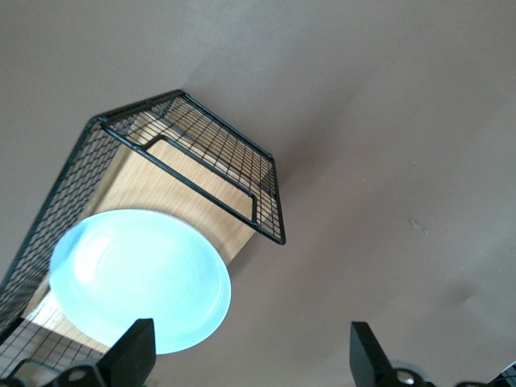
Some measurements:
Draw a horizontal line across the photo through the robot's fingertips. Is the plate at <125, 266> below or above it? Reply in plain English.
In the photo, the plate at <125, 266> is above the robot's fingertips.
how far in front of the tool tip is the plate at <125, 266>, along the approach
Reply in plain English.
Around 7.5 inches forward.
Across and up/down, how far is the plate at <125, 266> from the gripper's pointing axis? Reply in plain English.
Move 5.9 inches left and 1.0 inches down.
